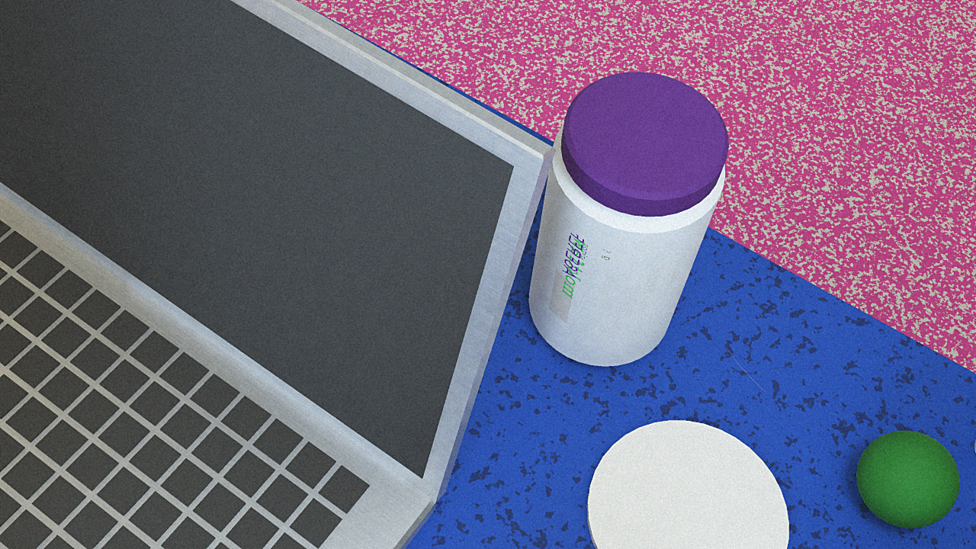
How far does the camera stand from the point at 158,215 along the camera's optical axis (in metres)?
0.470

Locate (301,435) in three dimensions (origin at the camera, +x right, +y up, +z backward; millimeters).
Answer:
(-84, -73, -479)

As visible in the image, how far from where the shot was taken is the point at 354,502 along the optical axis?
462 mm

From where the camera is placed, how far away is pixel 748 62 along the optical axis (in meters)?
1.785

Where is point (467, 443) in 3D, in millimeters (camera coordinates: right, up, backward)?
(-9, -79, -494)

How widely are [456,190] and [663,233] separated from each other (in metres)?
0.100

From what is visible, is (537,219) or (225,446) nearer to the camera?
(225,446)

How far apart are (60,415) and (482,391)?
192mm

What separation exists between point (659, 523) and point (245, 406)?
194mm

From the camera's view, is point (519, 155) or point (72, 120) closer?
point (519, 155)

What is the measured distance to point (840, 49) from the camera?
1.812 meters

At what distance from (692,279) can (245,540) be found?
0.256 metres

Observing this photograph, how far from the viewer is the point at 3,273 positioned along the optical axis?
51.5 centimetres

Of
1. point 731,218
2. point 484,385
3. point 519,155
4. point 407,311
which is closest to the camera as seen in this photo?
point 519,155

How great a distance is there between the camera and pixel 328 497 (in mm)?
463

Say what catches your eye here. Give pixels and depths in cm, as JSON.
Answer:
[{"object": "jar", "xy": [624, 215], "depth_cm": 41.6}]

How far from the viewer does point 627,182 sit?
40.5 cm

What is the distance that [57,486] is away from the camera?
0.459 metres
